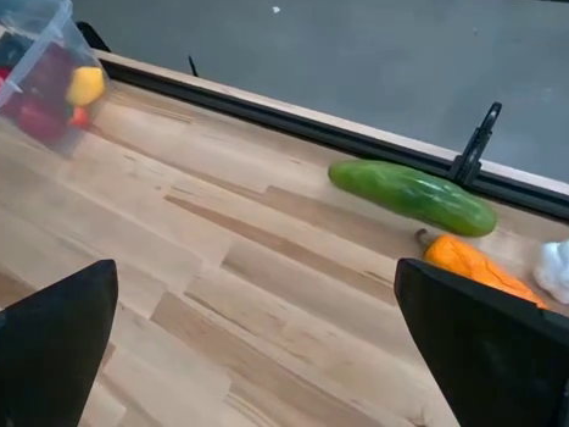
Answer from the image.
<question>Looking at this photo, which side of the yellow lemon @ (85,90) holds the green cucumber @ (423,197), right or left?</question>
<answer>Right</answer>
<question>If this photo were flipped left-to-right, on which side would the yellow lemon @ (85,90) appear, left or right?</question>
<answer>Right</answer>
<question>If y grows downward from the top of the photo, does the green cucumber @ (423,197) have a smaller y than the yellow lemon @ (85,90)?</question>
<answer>No</answer>
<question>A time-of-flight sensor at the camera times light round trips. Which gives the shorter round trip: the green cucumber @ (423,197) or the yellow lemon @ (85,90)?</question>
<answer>The green cucumber</answer>
